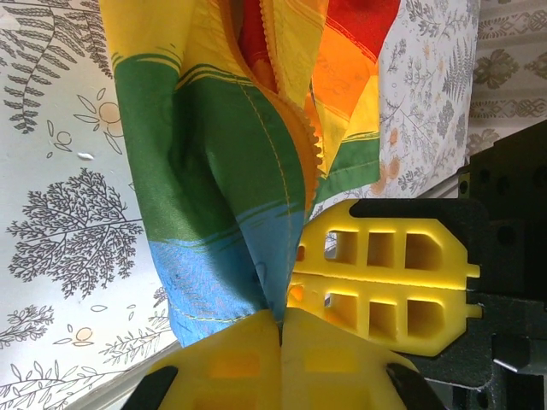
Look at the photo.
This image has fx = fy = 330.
Point (25, 153) is it farther from camera than point (489, 53)?
(A) Yes
(B) No
B
I want to know how far point (138, 142) is from point (41, 258).
(A) 99 mm
(B) 324 mm
(C) 179 mm
A
From where this photo was taken, how far away is point (199, 124)?
(A) 94 mm
(B) 167 mm
A
Give the depth of point (502, 303) relative to the camera.
(A) 129 mm
(B) 190 mm
(C) 280 mm
(D) 88 mm
D
Now find how far point (25, 153) is from point (199, 124).
(A) 49 mm
(B) 199 mm
(C) 98 mm
C
